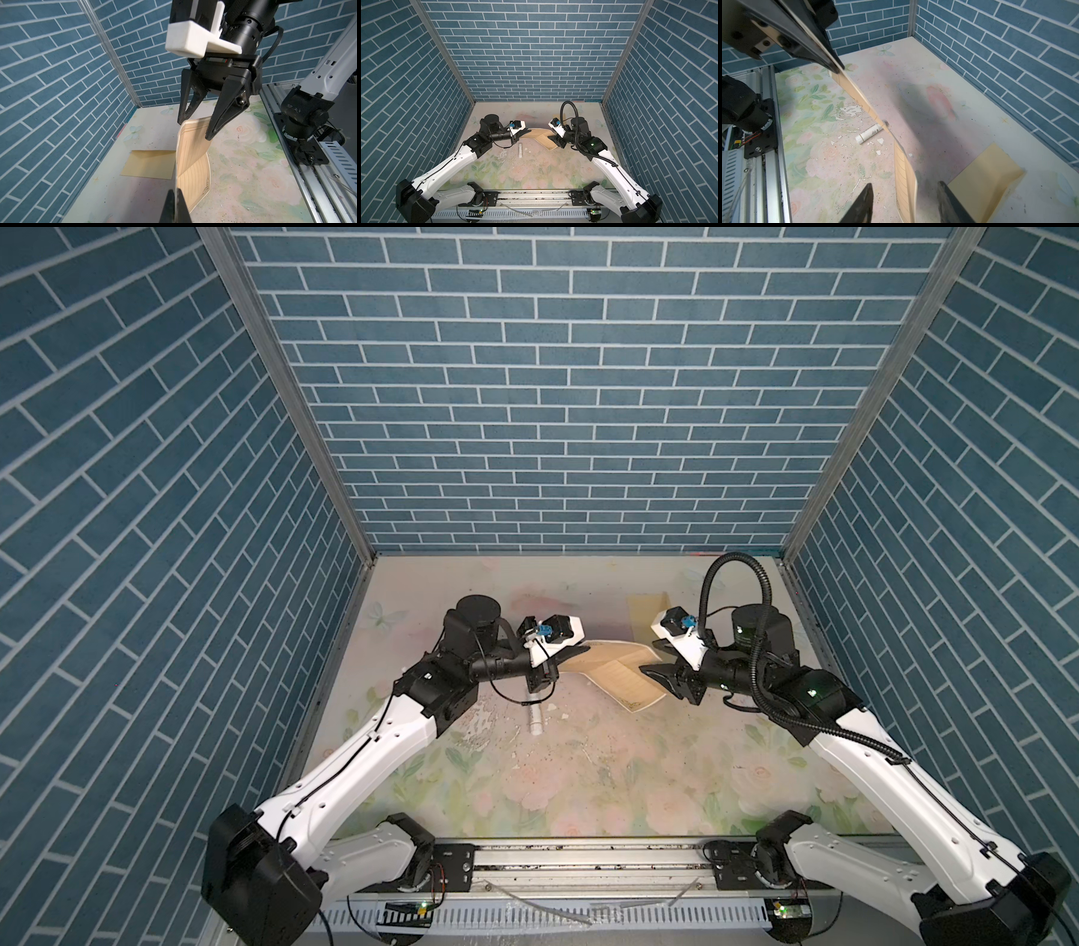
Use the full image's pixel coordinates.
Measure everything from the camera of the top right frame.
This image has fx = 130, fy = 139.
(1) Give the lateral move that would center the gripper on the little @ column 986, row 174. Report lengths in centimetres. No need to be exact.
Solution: right 24
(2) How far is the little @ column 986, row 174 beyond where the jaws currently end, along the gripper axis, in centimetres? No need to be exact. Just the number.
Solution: 19
